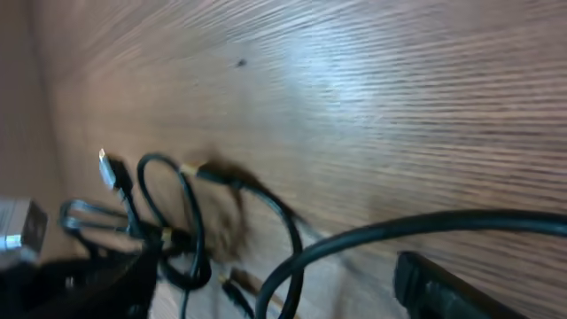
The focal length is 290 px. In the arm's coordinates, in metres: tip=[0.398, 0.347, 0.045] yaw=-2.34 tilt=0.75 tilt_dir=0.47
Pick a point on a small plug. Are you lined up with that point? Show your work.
Small plug: at (115, 174)
Spot straight below the gripper: (355, 217)
Offset right in the picture ≈ -0.146 m
Offset up in the picture ≈ 0.004 m
Picture right, in the arm's axes = (cos(yaw), sin(yaw)) = (cos(-2.34), sin(-2.34)) = (-0.696, -0.718)
Picture up, in the arm's axes = (-sin(yaw), cos(yaw)) = (0.718, -0.696)
Move = offset right × picture right + offset up × picture up = -0.146 × (-0.696, -0.718) + 0.004 × (0.718, -0.696) = (0.104, 0.102) m
Goal = tip + move = (0.398, 0.347) + (0.104, 0.102) = (0.502, 0.449) m
Length of the move = √(0.104² + 0.102²) = 0.146 m
Lined up (within 0.02 m)? 0.146 ≥ 0.02, so no
